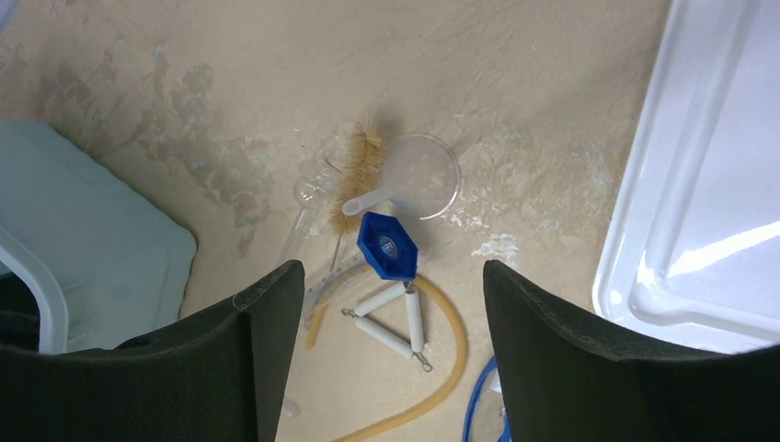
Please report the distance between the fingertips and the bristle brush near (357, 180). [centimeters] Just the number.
15.4
